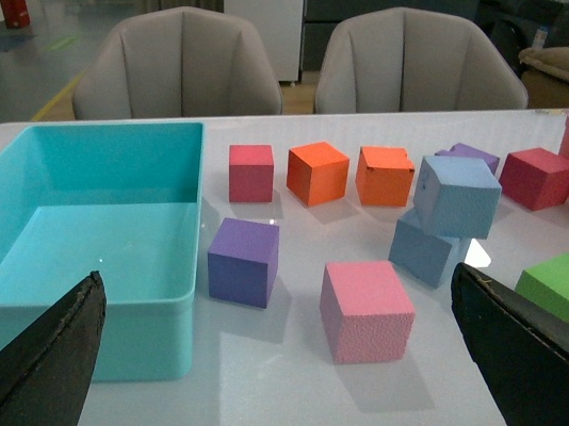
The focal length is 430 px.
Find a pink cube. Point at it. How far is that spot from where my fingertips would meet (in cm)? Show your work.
Where the fingertips would meet: at (264, 268), depth ≈ 10.2 cm
Pink cube: at (250, 161), depth ≈ 55.6 cm
Ahead = object depth - fingertip depth = 55.6 - 10.2 = 45.4 cm
Right of the fingertips ≈ 2.1 cm
Down from the fingertips ≈ -4.4 cm
Distance = sqrt(ahead^2 + right^2 + down^2) = sqrt(45.4^2 + 2.1^2 + (-4.4)^2) = 45.7 cm
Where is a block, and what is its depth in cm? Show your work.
Location: (367, 306)
Edges: (366, 262), (368, 361)
Size in the image = sqrt((368 - 366)^2 + (361 - 262)^2) = 99 px
Actual size ≈ 8.3 cm
Distance = focal length * actual size / size in the image = 430 * 8.3 / 99 = 36.1 cm
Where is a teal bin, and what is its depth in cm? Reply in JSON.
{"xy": [77, 199], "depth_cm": 58.9}
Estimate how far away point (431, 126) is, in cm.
80.7
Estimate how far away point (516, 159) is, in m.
0.562
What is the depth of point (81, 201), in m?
0.585
